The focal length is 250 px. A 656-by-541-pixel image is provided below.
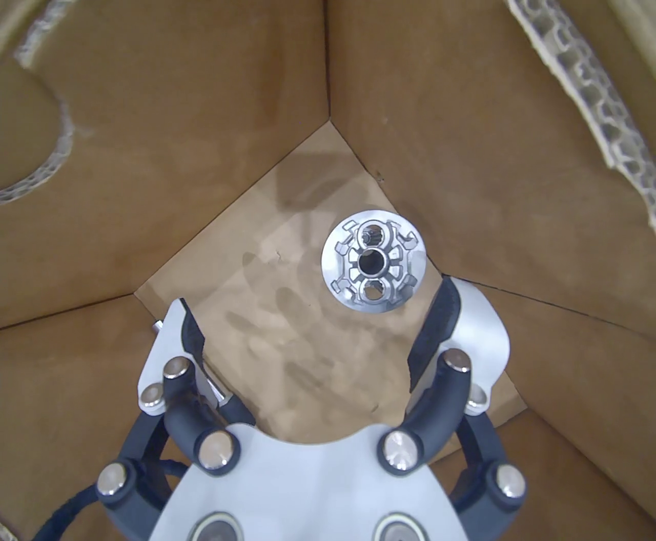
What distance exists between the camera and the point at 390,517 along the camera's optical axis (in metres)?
0.06

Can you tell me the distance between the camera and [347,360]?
20.7 centimetres

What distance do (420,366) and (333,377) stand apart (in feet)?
0.45

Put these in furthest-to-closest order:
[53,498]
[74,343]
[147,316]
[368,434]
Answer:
[147,316]
[74,343]
[53,498]
[368,434]

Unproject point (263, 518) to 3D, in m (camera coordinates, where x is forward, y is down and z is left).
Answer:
(0.061, 0.060, 0.012)

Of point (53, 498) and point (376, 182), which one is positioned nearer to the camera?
point (53, 498)

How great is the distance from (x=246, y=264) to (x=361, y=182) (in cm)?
11.1

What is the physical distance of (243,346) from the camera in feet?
0.69

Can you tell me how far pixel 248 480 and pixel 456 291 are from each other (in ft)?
0.28

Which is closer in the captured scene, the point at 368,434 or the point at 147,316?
the point at 368,434

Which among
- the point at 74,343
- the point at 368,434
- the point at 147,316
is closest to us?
the point at 368,434

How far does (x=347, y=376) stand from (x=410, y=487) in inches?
5.85

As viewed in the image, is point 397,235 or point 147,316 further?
point 147,316

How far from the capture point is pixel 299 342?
0.21 metres

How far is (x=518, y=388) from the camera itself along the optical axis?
20.0 cm

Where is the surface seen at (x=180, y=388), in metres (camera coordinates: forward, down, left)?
(0.078, 0.035, 0.041)

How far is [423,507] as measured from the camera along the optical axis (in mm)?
62

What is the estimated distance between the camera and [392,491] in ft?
0.21

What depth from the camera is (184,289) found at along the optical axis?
20.8 cm

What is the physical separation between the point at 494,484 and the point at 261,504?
0.06m

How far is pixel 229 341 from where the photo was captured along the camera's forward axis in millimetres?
212

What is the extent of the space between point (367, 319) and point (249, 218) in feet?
0.41

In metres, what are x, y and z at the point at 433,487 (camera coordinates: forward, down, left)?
(0.064, 0.056, -0.033)
